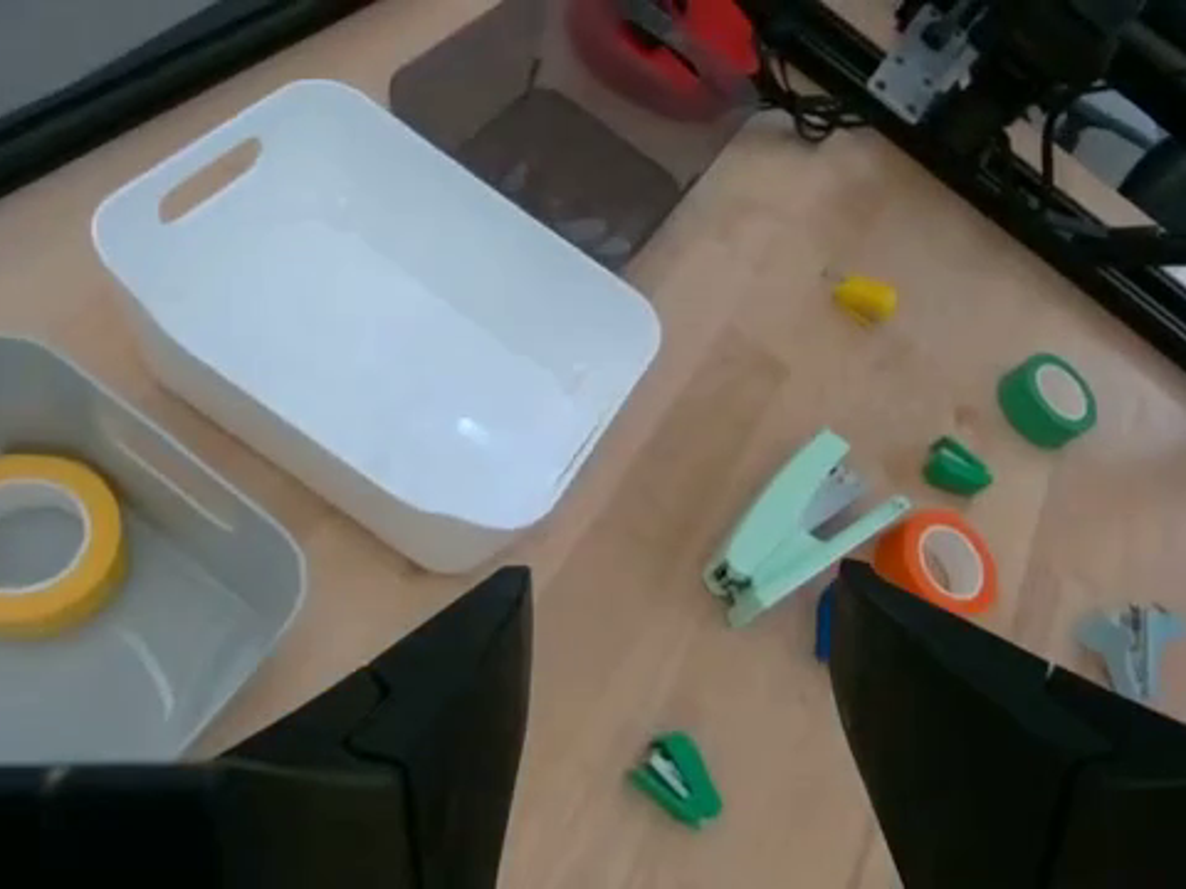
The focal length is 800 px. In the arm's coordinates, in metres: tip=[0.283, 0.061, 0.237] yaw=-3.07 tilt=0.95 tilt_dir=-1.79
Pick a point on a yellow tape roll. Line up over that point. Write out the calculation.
Yellow tape roll: pixel (18, 482)
Where the gripper would land: (386, 810)
Gap right in the image ≈ -0.147 m
Gap up in the image ≈ 0.096 m
Image right, in the arm's axes = (cos(yaw), sin(yaw)) = (cos(-3.07), sin(-3.07)) = (-0.997, -0.072)
Image up, in the arm's axes = (-sin(yaw), cos(yaw)) = (0.072, -0.997)
Move = gap right × image right + gap up × image up = -0.147 × (-0.997, -0.072) + 0.096 × (0.072, -0.997) = (0.153, -0.085) m
Target = tip + move = (0.283, 0.061) + (0.153, -0.085) = (0.436, -0.024) m
Length of the move = √(0.153² + (-0.085)²) = 0.175 m
Lined up before moving (within 0.02 m)? 0.175 ≥ 0.02, so no
